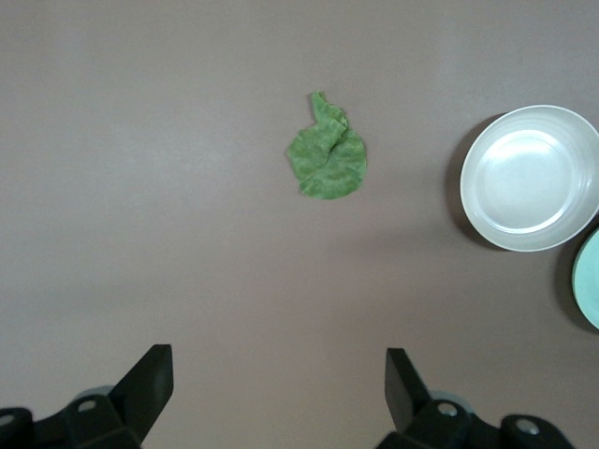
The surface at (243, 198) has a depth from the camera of 525mm.
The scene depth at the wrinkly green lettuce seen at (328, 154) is 508mm.
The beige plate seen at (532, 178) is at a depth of 503mm.
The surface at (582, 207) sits 499mm from the camera.
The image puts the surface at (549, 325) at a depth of 547mm.
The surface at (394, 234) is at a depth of 529mm.
